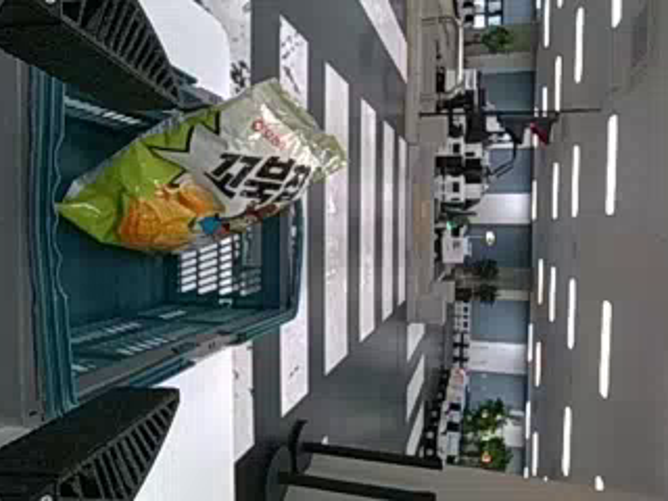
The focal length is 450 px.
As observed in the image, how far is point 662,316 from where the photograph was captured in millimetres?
3939

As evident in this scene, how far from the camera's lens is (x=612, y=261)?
5.578m

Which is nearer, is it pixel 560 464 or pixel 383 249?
pixel 383 249

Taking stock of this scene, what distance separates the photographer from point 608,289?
5.690 m

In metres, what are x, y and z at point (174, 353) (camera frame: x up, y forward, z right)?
(-0.071, 0.316, -0.109)

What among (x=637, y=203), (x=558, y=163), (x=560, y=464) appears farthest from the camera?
(x=558, y=163)

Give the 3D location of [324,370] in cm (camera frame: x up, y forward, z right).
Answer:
(-87.0, 328.9, -6.5)

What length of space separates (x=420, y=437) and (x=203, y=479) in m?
8.843

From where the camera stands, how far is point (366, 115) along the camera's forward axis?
425.0 centimetres

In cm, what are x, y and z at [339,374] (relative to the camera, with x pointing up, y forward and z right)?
(-100.3, 365.7, 4.5)

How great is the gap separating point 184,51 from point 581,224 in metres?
8.110

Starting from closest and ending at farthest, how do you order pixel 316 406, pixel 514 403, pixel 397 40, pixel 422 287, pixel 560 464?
1. pixel 316 406
2. pixel 397 40
3. pixel 422 287
4. pixel 560 464
5. pixel 514 403

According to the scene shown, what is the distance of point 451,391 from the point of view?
10795mm

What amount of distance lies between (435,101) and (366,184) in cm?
289.7

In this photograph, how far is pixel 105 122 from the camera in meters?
0.411

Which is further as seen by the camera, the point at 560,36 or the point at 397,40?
the point at 560,36

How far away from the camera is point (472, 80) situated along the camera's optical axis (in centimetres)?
876.3

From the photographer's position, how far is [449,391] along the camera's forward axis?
10785 mm

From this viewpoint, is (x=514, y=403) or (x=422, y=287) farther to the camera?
(x=514, y=403)

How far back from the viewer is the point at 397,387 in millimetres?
6083

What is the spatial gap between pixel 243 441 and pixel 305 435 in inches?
31.83

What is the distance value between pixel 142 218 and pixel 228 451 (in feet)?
1.377

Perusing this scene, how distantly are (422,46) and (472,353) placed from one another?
9810mm
